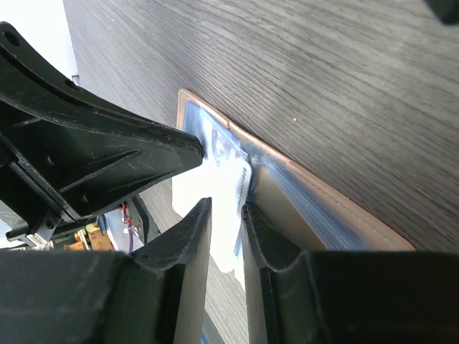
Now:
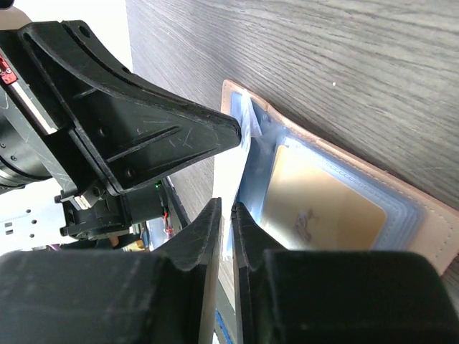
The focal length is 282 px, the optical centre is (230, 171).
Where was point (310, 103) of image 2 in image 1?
[271, 131]
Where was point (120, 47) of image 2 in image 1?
[54, 20]
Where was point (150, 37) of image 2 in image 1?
[91, 18]
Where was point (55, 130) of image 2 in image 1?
out of view
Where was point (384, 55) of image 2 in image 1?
[341, 105]
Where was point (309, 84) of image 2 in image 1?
[270, 113]
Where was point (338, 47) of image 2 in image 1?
[298, 86]
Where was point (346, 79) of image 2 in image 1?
[306, 117]
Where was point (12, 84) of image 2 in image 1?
out of view
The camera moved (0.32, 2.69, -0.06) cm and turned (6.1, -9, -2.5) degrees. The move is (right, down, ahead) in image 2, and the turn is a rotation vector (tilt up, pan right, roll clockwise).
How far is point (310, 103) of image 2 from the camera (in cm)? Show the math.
Match in image 1: (271, 131)
Lens distortion: small
Corrected for the turn = (271, 131) rotated by (-6.1, 9, 2.5) degrees = (318, 163)
Shift in y = 163 - 103 = 60 px
Pixels from centre = 163 - 171 = -8 px
Depth = (focal length * move down - pixels from centre * move ahead) / shift = (282 * 2.69 - (-8) * (-0.06)) / 60 = (758.58 - 0.48) / 60 = 758.1 / 60 = 12.6 cm
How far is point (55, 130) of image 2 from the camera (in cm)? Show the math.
Match in image 1: out of view, so can't triangulate
Depth by eye ~ 14.5 cm
